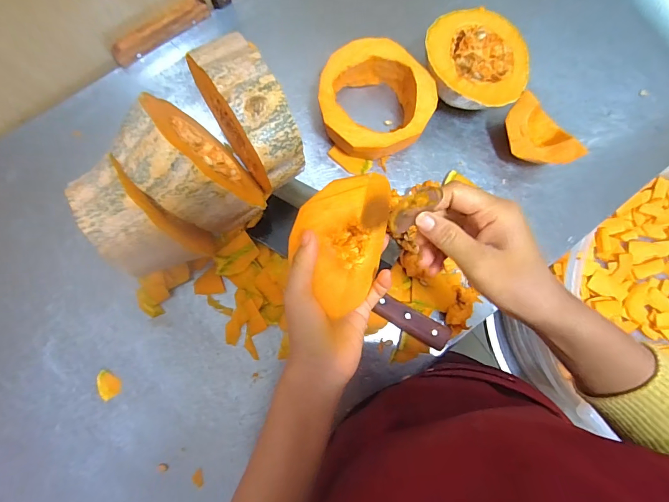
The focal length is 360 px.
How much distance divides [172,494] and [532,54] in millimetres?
832

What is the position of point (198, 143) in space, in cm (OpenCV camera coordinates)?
(-16.2, -12.8, 43.1)

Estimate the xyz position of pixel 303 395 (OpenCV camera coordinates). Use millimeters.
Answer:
(-24, 113, 283)

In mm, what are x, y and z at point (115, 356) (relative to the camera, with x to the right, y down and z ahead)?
(-282, 136, 466)

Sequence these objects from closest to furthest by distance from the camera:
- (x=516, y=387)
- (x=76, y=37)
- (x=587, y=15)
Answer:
1. (x=516, y=387)
2. (x=76, y=37)
3. (x=587, y=15)

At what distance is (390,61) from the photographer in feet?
1.641

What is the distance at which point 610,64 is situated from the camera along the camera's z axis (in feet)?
1.971

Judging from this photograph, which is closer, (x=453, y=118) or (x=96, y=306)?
(x=96, y=306)

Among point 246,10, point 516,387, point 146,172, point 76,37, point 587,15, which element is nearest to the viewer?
point 146,172

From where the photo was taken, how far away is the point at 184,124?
431 mm

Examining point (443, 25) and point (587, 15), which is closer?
point (443, 25)

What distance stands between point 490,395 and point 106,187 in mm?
436

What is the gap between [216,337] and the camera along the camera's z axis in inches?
18.88

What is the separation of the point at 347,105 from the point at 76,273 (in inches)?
17.28

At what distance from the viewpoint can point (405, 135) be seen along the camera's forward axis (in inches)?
18.78

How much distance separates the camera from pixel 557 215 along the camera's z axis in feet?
1.767

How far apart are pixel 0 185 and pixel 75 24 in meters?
0.223

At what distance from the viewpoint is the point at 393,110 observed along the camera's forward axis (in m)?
0.537

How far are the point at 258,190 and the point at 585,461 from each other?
1.347 feet

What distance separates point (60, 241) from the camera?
1.551 ft

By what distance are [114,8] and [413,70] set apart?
39.1 centimetres

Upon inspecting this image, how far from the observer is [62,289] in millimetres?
473

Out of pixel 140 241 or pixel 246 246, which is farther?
pixel 246 246
